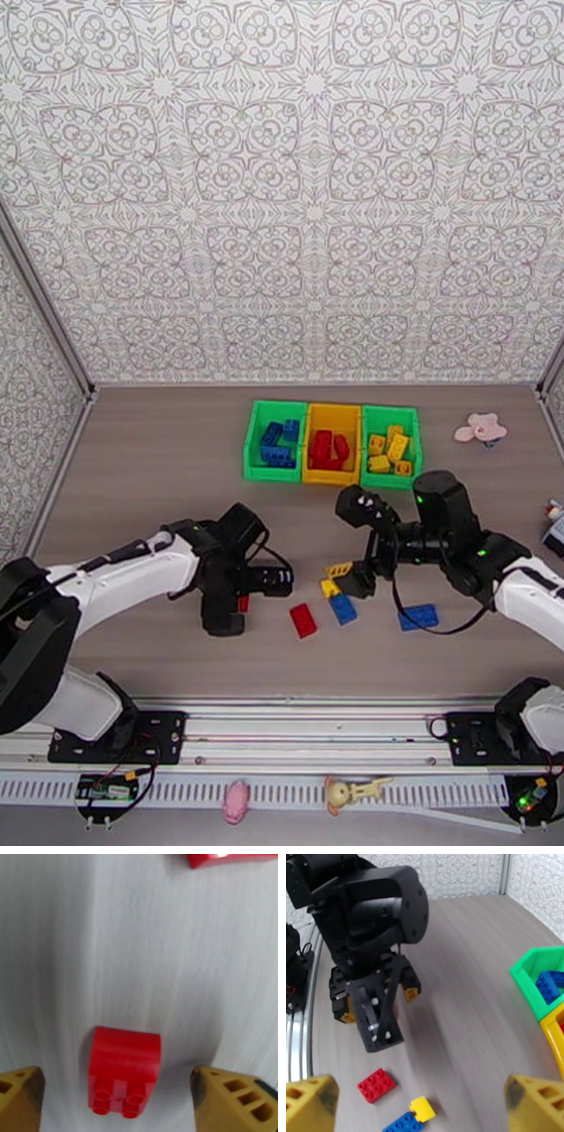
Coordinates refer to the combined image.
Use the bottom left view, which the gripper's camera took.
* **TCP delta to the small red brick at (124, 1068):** Right by 2 mm / up by 19 mm / back by 7 mm
